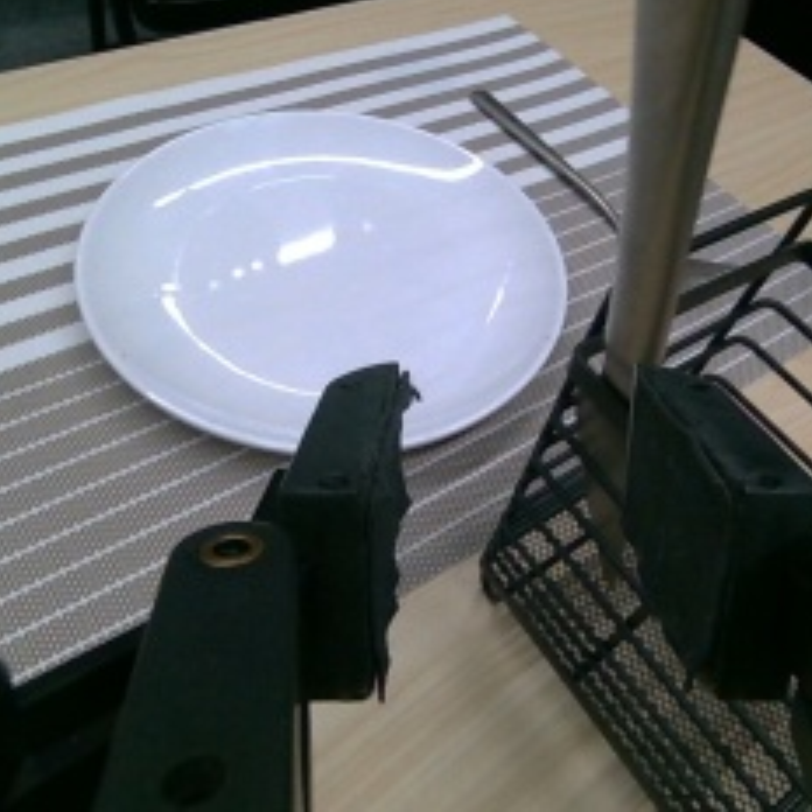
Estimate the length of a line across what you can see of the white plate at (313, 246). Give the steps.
True span ~ 19.7 cm
Opposite edges: (78, 281), (565, 281)
Apparent span = 565 - 78 = 487 px
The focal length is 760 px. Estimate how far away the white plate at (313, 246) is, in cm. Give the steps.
Distance = focal length * true span / apparent span = 760 * 19.7 / 487 = 30.7 cm
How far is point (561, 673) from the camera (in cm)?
23.8
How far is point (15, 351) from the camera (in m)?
0.289
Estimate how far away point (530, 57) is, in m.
0.477
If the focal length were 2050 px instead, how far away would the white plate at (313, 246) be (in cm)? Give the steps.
Distance = focal length * true span / apparent span = 2050 * 19.7 / 487 = 82.9 cm
